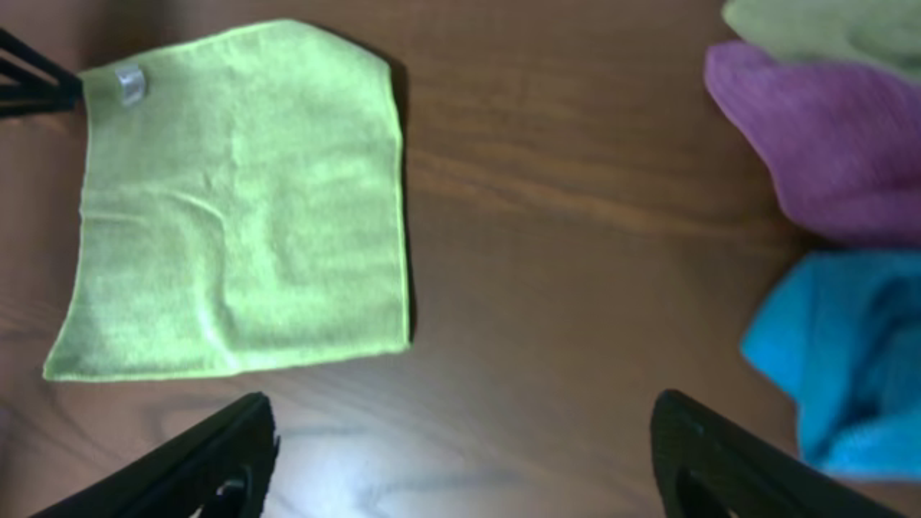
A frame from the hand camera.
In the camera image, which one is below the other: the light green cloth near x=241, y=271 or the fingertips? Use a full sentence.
In the camera image, the fingertips are below the light green cloth near x=241, y=271.
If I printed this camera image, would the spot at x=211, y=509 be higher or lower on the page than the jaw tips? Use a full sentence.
In the camera image, the spot at x=211, y=509 appears lower than the jaw tips.
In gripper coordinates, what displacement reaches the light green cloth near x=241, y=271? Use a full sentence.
The fingertips will meet the light green cloth near x=241, y=271 after a gripper-frame move of 178 mm left, 97 mm down and 268 mm forward.
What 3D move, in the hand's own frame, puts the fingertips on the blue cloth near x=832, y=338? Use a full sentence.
Using the gripper's own axes, the move from the fingertips to the blue cloth near x=832, y=338 is 208 mm right, 77 mm down and 144 mm forward.
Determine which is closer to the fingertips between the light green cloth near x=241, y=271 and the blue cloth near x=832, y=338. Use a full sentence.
Among the light green cloth near x=241, y=271 and the blue cloth near x=832, y=338, the end effector's fingertips are closer to the blue cloth.
